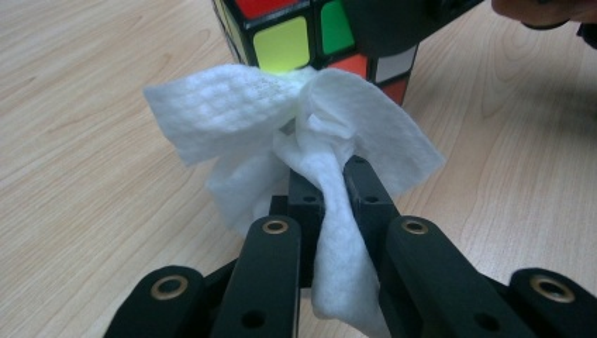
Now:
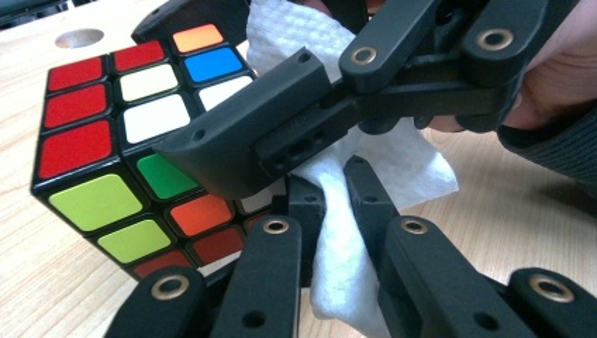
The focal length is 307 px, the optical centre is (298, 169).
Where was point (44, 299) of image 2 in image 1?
[124, 225]
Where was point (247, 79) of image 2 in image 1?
out of view
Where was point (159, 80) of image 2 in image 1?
out of view
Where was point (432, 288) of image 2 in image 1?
on the gripper
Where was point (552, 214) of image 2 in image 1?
out of view
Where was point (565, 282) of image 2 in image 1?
on the gripper
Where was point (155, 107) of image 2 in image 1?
out of view
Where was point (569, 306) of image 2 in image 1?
on the gripper
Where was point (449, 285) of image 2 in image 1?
on the gripper
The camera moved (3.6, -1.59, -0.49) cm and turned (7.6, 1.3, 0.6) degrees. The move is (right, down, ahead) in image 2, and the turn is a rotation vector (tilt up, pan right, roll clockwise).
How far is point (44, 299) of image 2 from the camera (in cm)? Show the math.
Same point in image 1: (124, 225)
Lens distortion: small
Without the rotation = (124, 225) rotated by (-7.6, -1.3, -0.6) degrees = (109, 271)
Disparity in x = 109 - 44 = 65 px
Pixels from centre = 109 - 298 = -189 px
Depth = (focal length * move right - pixels from centre * move ahead) / disparity = (307 * 3.6 - (-189) * (-0.49)) / 65 = (1105.2 - 92.61) / 65 = 1012.59 / 65 = 15.6 cm
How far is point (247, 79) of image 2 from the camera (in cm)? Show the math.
Same point in image 1: out of view, so can't triangulate
Estimated depth ≈ 7.1 cm
